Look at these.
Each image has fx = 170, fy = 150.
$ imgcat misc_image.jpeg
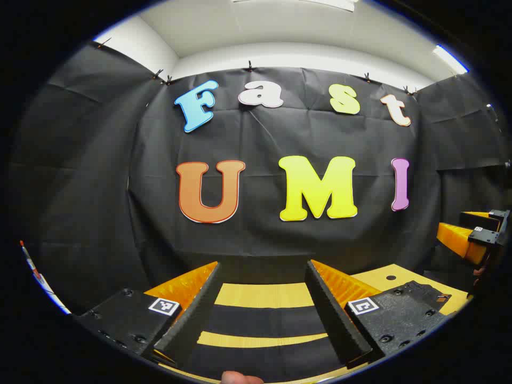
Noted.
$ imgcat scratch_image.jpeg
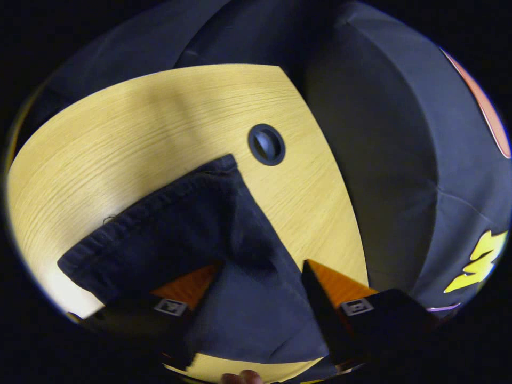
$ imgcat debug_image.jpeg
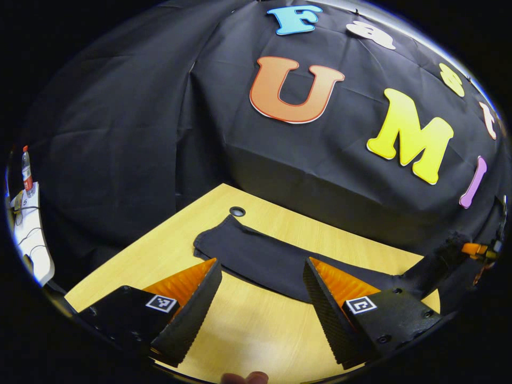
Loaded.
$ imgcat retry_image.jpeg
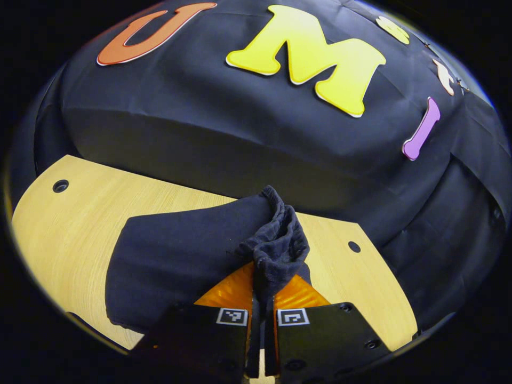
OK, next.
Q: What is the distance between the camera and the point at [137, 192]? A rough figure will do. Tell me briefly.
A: Estimated at 35 centimeters.
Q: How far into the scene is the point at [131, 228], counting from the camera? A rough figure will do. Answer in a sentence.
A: It's about 20 centimeters away.
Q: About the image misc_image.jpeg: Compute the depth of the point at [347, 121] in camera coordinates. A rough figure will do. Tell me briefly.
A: 69 centimeters, roughly.
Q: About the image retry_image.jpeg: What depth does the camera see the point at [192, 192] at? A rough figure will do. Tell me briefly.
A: Around 40 centimeters.
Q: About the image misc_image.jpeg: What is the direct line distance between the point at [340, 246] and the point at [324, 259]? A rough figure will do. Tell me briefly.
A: Just about 10 centimeters.
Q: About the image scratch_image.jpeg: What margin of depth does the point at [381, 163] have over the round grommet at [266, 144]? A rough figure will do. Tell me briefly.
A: by 3 centimeters
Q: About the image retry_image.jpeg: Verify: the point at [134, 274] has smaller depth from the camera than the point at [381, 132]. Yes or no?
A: Yes.
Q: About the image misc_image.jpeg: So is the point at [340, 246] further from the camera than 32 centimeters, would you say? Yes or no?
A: Yes.
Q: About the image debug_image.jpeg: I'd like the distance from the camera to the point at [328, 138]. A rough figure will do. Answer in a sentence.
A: Its depth is about 50 centimeters.
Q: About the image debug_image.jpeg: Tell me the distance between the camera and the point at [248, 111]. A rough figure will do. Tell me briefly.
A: Approximately 55 centimeters.
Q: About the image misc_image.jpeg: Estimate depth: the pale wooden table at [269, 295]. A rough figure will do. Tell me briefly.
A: Estimated at 57 centimeters.
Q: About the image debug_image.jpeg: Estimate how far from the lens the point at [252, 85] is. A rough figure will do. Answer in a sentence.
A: I'd estimate 51 centimeters.
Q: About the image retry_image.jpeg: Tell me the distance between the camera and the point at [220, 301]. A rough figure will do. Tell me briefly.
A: Roughly 8 centimeters.
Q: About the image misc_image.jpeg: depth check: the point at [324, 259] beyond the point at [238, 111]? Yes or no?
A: No.
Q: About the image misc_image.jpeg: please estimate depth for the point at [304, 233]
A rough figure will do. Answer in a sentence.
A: The point at [304, 233] sits about 66 centimeters away.
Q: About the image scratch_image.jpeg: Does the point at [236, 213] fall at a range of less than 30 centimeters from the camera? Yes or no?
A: Yes.
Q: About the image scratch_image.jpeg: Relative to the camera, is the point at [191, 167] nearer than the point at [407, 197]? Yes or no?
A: Yes.
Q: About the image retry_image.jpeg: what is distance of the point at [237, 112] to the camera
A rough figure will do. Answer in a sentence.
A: The camera is 31 centimeters from the point at [237, 112].
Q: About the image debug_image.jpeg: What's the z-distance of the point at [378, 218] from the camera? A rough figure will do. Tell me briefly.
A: 52 centimeters or so.
